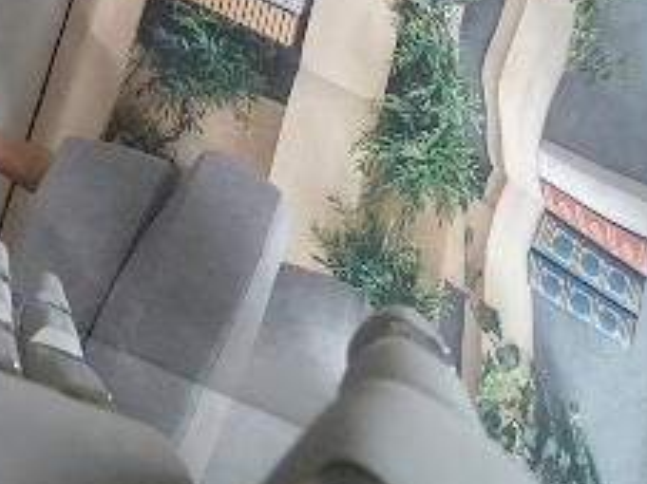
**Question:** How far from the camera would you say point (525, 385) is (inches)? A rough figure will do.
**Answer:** 24 in

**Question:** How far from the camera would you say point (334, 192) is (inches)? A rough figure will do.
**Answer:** 21 in

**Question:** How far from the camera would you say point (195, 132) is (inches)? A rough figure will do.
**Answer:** 18 in

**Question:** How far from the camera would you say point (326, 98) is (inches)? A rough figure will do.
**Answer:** 21 in

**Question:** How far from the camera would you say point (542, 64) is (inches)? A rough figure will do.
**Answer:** 27 in

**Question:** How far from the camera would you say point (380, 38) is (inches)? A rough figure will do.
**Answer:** 22 in

